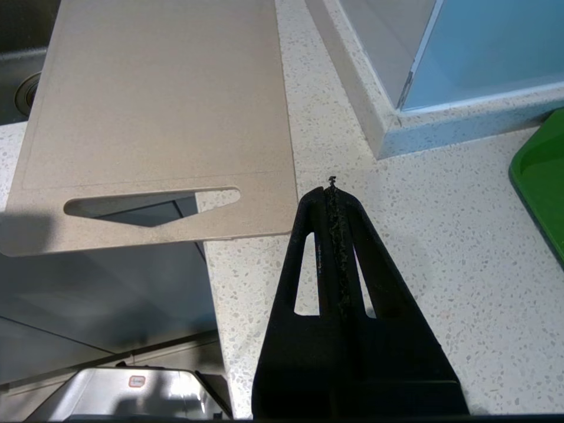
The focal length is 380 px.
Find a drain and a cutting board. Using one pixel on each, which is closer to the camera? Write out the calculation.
Drain: pixel (20, 102), depth ≈ 63.5 cm
Cutting board: pixel (158, 118), depth ≈ 37.4 cm
Depths: 37.4 < 63.5
Closer to the camera: cutting board
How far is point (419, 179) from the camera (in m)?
0.359
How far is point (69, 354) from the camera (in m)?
0.794
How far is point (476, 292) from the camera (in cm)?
30.9
